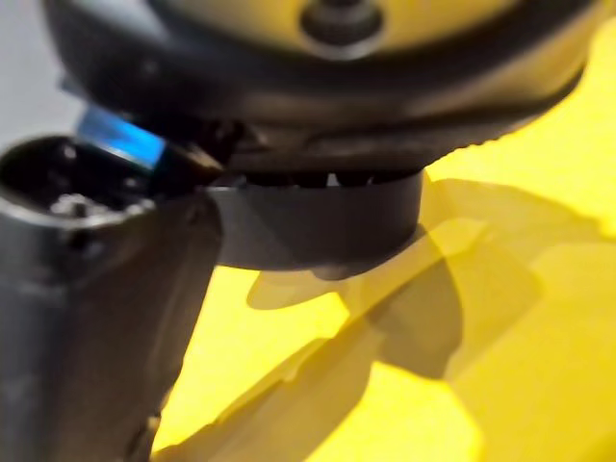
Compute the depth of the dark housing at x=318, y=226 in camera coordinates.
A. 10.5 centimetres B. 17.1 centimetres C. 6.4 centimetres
A
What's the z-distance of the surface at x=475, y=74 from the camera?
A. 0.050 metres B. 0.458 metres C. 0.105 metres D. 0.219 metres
A
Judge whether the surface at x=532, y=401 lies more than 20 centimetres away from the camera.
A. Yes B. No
B
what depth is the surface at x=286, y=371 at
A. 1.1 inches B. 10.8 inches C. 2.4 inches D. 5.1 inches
D
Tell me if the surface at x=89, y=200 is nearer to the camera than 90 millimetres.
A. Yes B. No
A
